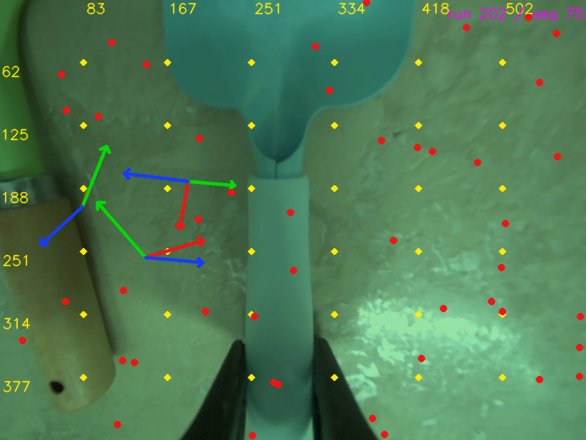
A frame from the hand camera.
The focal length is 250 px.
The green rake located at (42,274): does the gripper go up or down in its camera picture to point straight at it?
Up, toward the green rake located at (42,274).
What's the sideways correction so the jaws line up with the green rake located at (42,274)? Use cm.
8.2 cm left, roughly.
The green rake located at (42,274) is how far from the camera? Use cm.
Estimated at 8.5 cm.
